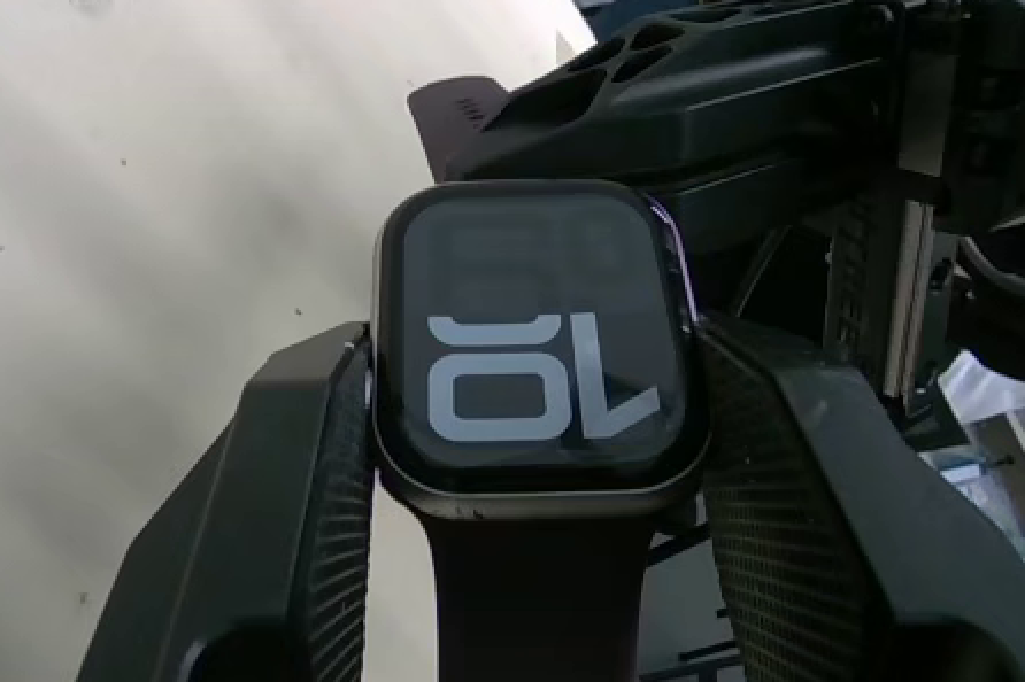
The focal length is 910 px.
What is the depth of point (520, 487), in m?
0.084
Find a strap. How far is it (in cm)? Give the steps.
Position in the image: (538, 595)
Endpoints: (440, 665), (633, 665)
Size in pixels = 633 - 440 = 193 px
Actual size ≈ 2.0 cm
Depth = focal length * actual size / size in pixels = 910 * 2.0 / 193 = 9.4 cm
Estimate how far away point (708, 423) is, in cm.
8.9
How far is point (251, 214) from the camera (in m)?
0.211
